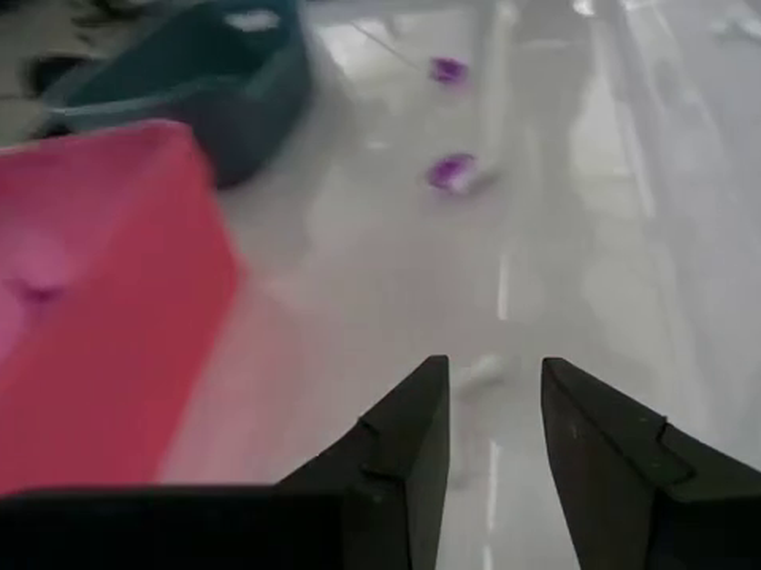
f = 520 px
Sideways distance, fingertips to the pink bin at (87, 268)? In millimetres, please. Roughly is fine.
=> left: 113 mm
How much does the wrist need to advance for the fingertips to be even with the pink bin? In millimetres, please. Roughly is fine.
=> around 40 mm
From the gripper's perspective, how far above or below its aim is the pink bin? In millimetres, please. Roughly is fine.
=> up: 12 mm
